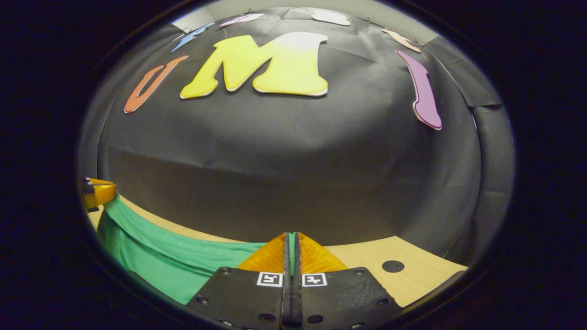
From the viewpoint of this photo, the spot at column 270, row 144 is 22.9cm away.
The 3D distance between the spot at column 325, row 87 and the spot at column 236, row 102 comes to 17.0cm.
The segment joining the spot at column 270, row 144 and the spot at column 185, row 186 has a length of 19.0cm.
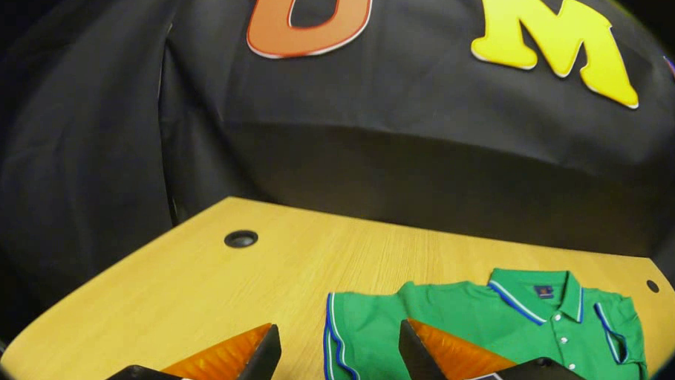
From the viewpoint of this photo, the green short-sleeved polo shirt near column 468, row 324 is 16.7cm away.
The 3D distance between the spot at column 290, row 174 and the spot at column 344, row 329 comes to 31.3cm.
The segment joining the spot at column 293, row 175 and the green short-sleeved polo shirt near column 468, row 324 has a length of 36.9cm.
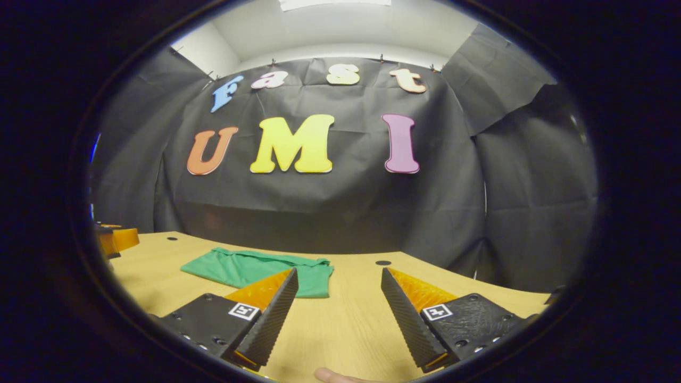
From the viewpoint of this photo, the shirt near column 250, row 268 is 37.5cm away.
The 3D distance between the shirt near column 250, row 268 and the spot at column 474, row 243 comes to 89.2cm.
The segment joining the spot at column 442, row 214 and the spot at column 281, row 76 has a length of 125.7cm.
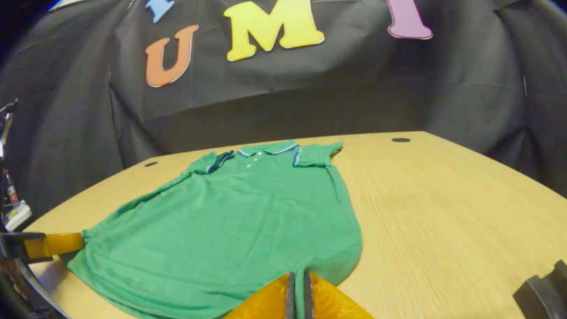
From the viewpoint of this photo, the shirt near column 232, row 226 is 26.2cm away.
The 3D distance between the table near column 468, row 219 and the shirt near column 232, row 226 comes to 29.4cm.
The segment joining the spot at column 153, row 100 and the spot at column 240, row 23 has a length of 51.0cm.
